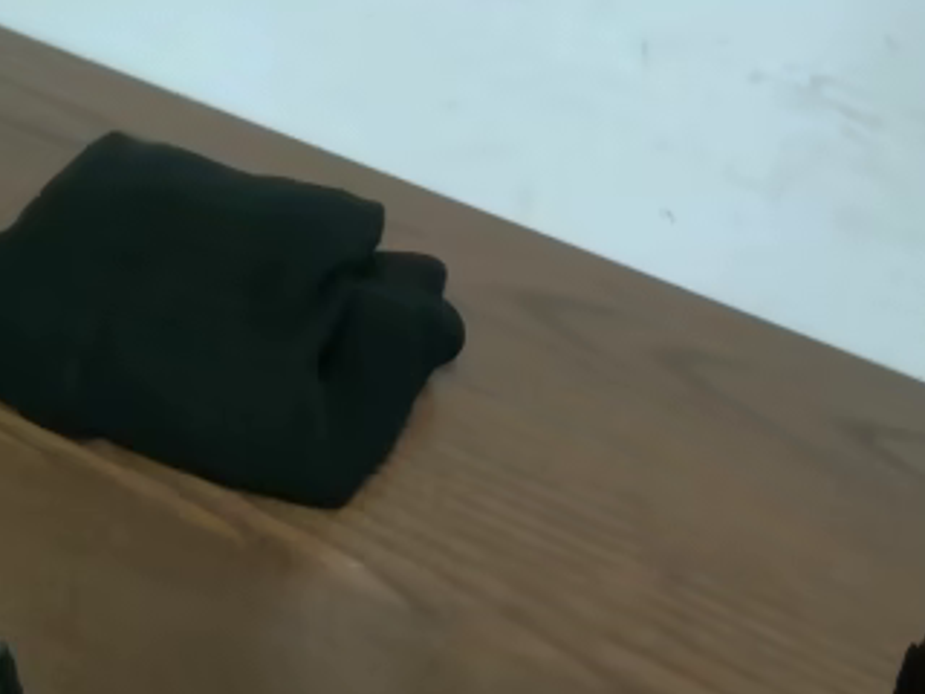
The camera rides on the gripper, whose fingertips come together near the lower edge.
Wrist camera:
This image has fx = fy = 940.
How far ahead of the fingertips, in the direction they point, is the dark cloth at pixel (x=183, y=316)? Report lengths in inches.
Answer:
9.6 in.
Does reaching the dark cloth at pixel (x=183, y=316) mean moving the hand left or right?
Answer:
Left.
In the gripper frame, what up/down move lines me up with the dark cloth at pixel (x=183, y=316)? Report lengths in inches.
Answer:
Down: 2.7 in.
